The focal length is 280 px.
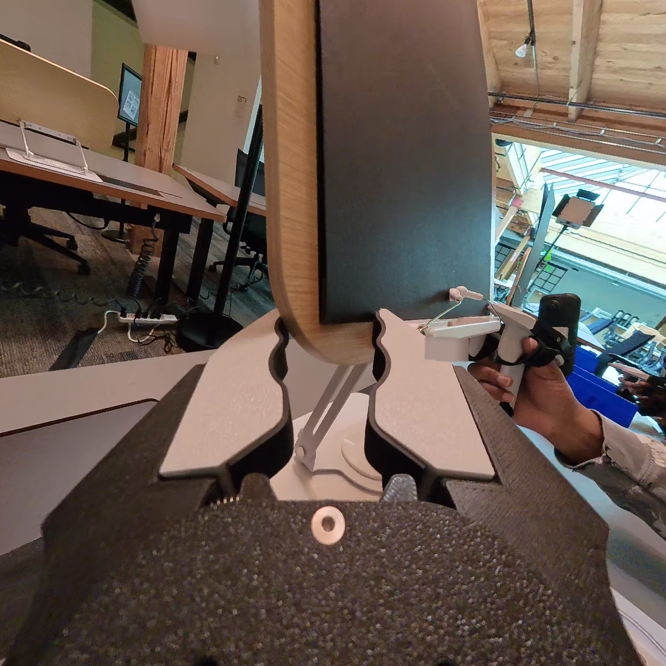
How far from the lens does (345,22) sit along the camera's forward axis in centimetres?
11.8

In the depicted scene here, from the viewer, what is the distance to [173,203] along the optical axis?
1.19 meters

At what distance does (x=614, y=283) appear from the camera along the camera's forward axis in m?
4.83

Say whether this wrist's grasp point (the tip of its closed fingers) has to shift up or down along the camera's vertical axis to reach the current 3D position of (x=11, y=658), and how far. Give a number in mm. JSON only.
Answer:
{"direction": "down", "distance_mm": 54}

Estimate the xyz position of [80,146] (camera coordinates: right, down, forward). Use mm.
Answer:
(-933, -690, 1032)

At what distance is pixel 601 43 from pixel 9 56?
16.439ft

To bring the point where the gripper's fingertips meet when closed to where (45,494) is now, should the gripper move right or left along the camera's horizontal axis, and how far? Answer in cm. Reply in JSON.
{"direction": "left", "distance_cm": 18.4}

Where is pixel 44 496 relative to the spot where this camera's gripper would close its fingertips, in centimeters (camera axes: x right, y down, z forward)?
(-18.4, 11.4, 3.5)

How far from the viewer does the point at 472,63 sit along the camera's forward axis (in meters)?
0.22

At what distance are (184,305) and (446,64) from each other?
194.0 cm

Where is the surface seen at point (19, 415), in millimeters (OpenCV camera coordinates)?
(-240, 63, 214)

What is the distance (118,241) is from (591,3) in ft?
15.21

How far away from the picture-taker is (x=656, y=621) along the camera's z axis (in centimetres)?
27.5

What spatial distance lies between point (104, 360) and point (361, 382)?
1.26 metres

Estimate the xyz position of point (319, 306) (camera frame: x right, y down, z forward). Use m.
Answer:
(-0.006, -0.011, 0.120)

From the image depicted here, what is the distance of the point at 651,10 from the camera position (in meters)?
2.52

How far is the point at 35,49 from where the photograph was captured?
4.03 metres

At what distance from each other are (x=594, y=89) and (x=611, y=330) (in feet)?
10.89

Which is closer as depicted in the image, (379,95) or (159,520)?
(159,520)

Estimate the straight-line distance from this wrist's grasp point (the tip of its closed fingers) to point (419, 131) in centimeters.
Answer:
12.2

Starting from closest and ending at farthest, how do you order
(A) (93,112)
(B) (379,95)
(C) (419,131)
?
(B) (379,95) → (C) (419,131) → (A) (93,112)

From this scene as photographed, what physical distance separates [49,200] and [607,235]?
697.6 cm

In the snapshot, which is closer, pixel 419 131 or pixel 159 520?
pixel 159 520

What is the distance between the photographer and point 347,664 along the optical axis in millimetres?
36

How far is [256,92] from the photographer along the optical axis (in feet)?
12.75

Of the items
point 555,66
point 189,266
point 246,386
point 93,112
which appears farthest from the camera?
point 555,66

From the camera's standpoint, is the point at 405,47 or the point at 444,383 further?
the point at 405,47
